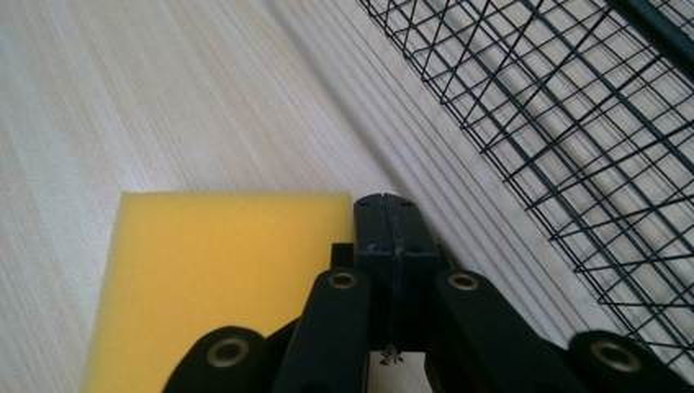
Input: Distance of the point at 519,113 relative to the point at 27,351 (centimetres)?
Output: 20.1
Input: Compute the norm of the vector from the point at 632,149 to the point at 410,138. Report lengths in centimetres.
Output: 8.8
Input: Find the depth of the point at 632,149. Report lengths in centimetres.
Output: 14.0
